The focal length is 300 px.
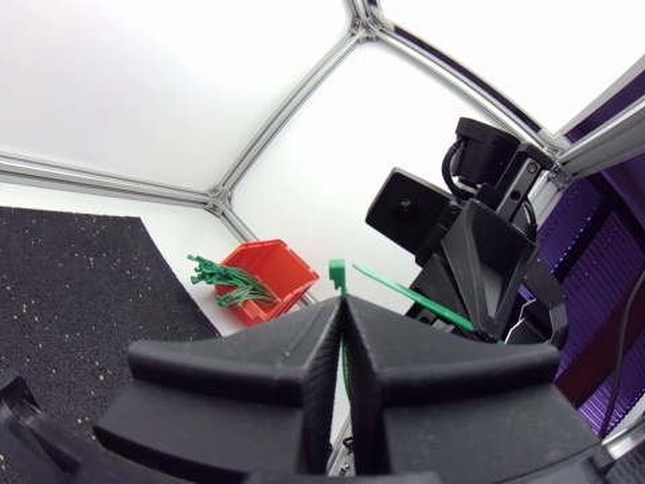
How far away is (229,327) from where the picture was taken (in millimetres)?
557

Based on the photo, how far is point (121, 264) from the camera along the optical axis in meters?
0.441

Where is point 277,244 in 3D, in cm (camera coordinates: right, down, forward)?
(-11.1, 0.6, 74.9)

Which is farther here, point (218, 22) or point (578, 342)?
point (578, 342)

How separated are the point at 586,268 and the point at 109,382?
116.14 inches

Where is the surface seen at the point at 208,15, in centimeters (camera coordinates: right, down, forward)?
(-24.1, -44.9, 46.0)

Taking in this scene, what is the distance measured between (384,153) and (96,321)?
0.761 meters

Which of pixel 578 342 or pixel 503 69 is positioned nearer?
pixel 503 69

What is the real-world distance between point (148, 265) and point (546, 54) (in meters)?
0.871

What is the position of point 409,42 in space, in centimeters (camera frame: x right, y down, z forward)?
(25.1, -59.1, 73.8)

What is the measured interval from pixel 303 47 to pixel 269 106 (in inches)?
8.09

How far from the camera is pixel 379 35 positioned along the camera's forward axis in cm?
76.1

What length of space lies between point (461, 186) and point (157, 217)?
0.667 m

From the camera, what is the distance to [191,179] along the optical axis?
81.8cm

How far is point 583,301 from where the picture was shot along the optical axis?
185.9 centimetres

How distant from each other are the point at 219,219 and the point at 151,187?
11.04 inches

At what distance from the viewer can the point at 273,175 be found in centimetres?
90.2

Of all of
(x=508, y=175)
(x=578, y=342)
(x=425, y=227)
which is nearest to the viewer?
(x=508, y=175)

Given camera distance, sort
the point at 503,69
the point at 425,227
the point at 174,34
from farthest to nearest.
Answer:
the point at 503,69, the point at 174,34, the point at 425,227

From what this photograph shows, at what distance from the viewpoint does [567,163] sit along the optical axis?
55.1cm

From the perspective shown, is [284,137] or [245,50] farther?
[284,137]

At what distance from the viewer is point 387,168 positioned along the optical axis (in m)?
0.795

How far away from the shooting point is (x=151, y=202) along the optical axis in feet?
2.241
